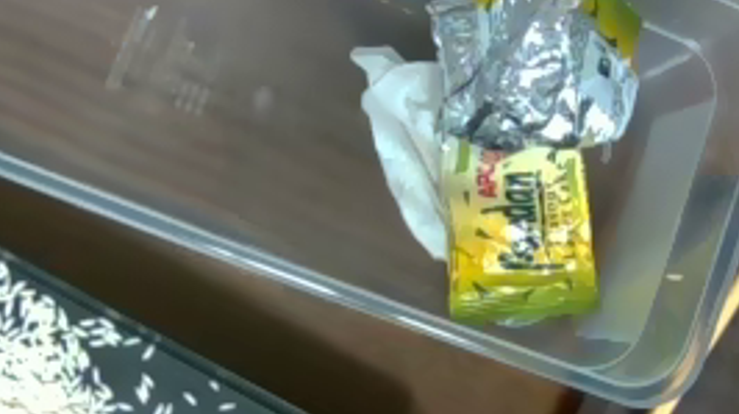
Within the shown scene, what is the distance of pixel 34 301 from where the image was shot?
340 mm

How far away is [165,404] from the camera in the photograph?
1.120 feet

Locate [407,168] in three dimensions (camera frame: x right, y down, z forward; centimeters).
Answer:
(1.4, -1.5, 34.4)

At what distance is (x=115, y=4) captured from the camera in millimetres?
358

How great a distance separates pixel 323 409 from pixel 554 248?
108 mm

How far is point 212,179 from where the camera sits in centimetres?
35.5

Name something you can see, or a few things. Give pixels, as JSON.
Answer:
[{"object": "clear tub", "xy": [18, 62]}]

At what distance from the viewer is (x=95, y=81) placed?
1.162 ft

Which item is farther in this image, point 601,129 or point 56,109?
point 56,109

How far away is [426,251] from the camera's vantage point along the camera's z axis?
1.182ft

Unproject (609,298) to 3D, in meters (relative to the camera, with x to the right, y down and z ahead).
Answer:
(0.089, 0.034, 0.335)

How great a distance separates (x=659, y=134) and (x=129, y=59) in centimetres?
20.8

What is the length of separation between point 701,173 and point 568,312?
73 millimetres

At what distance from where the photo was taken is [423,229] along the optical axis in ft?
1.130

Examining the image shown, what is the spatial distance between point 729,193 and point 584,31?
0.238 feet

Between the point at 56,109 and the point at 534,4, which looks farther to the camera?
the point at 56,109

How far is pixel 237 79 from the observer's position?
0.360 meters

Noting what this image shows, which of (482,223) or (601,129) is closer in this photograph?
(601,129)
